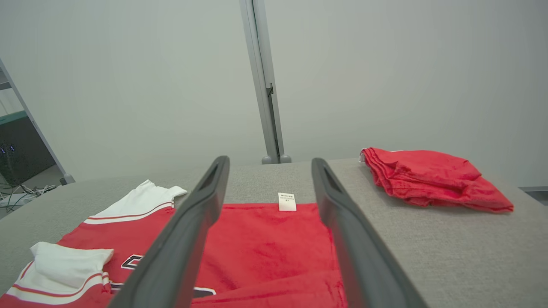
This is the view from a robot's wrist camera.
<question>Compare the depth of point column 424, row 11 and point column 47, row 275. Which is farther?</question>
<answer>Point column 424, row 11</answer>
<question>Could you estimate how much farther point column 42, row 94 is from the camera than point column 493, row 31 (centimeters)? No need to be exact.</question>
<answer>28 centimeters</answer>
<question>Okay, how far behind point column 291, row 292 does point column 296, row 75 sit (centimeters)? No need to be exact.</question>
<answer>46 centimeters</answer>
